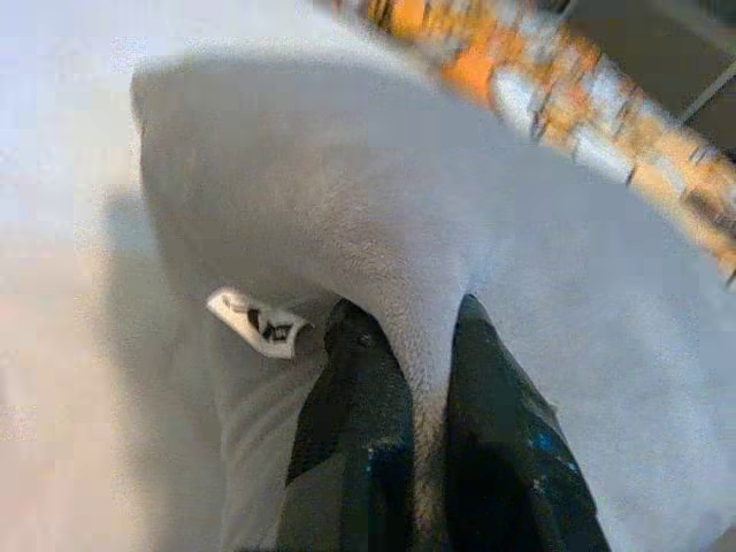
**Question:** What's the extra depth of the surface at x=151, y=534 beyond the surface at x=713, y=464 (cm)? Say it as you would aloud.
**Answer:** Five centimetres

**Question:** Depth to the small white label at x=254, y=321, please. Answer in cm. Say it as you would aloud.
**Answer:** Twelve centimetres

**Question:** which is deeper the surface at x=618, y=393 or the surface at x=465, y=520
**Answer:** The surface at x=618, y=393

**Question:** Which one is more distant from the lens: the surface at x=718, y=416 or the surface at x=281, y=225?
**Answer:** The surface at x=718, y=416

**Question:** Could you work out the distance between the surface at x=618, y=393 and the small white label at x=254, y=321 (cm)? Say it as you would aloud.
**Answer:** Ten centimetres

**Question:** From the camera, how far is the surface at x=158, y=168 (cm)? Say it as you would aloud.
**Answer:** Eighteen centimetres

